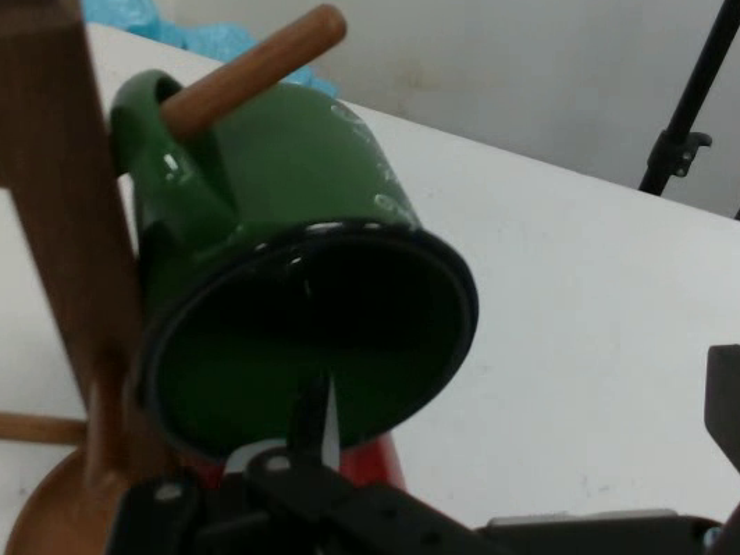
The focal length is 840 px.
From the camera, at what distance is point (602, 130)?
103.6 cm

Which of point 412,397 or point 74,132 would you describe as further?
point 412,397

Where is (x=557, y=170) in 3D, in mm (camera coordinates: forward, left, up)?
(607, -135, 77)

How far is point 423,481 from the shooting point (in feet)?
1.465

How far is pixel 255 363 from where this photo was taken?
259 millimetres

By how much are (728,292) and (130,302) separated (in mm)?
438

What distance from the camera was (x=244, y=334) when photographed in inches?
10.38

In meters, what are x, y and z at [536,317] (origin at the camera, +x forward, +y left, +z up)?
(0.523, -0.103, -0.025)

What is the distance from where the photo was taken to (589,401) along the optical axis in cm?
48.7

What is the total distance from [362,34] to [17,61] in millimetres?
928

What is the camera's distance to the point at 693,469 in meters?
0.465

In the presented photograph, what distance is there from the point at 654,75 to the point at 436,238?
846mm

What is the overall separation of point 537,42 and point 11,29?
2.925ft

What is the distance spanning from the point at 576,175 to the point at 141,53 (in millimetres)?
339

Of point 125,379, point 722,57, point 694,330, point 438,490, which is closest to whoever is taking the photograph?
point 125,379

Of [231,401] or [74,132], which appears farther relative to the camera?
[231,401]

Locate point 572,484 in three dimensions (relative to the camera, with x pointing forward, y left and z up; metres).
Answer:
(0.453, -0.109, -0.112)

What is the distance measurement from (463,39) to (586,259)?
1.741ft

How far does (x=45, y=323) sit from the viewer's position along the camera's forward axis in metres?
0.492

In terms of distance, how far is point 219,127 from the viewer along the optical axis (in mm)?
229

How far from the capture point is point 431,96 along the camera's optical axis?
1085 mm

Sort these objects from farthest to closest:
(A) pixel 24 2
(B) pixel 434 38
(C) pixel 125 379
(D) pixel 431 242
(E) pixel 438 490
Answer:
(B) pixel 434 38 > (E) pixel 438 490 > (C) pixel 125 379 > (D) pixel 431 242 > (A) pixel 24 2

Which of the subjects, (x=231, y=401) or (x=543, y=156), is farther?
(x=543, y=156)
